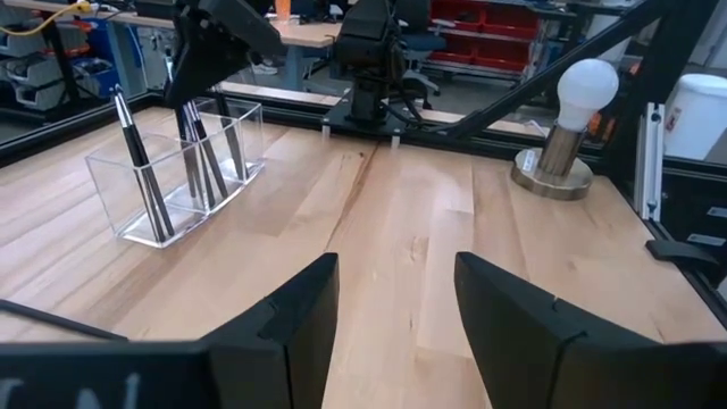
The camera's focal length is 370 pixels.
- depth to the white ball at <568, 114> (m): 0.42
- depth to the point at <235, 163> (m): 0.40
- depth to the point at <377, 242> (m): 0.35
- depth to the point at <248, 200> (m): 0.39
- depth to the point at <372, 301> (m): 0.29
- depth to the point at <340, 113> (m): 0.57
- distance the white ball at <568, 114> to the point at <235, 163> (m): 0.38
